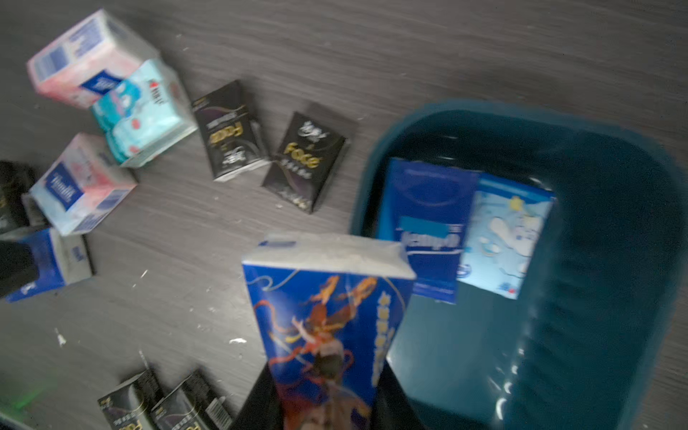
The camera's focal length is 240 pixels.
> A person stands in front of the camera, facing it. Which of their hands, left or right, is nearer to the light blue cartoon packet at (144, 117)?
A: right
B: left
A
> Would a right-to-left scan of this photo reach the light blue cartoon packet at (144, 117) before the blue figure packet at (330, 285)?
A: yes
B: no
B
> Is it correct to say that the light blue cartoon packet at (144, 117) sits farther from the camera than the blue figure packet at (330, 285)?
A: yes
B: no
A
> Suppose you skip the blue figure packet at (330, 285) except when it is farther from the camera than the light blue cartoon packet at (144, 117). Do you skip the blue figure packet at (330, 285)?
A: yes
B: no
A
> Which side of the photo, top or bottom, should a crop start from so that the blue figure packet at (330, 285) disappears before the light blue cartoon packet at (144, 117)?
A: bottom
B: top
A
